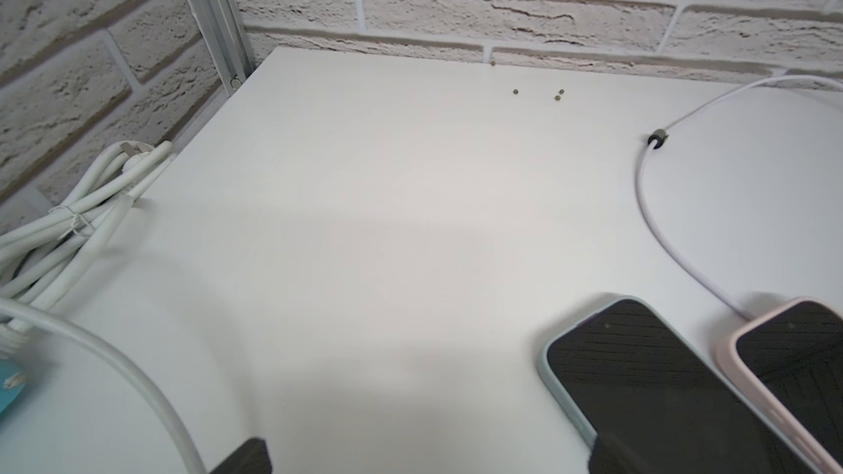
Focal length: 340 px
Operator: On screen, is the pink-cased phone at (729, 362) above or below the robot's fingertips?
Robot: above
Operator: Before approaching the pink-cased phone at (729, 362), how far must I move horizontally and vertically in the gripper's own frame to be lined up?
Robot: 152 millimeters to the right and 36 millimeters down
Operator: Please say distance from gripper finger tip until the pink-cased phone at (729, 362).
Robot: 171 millimeters
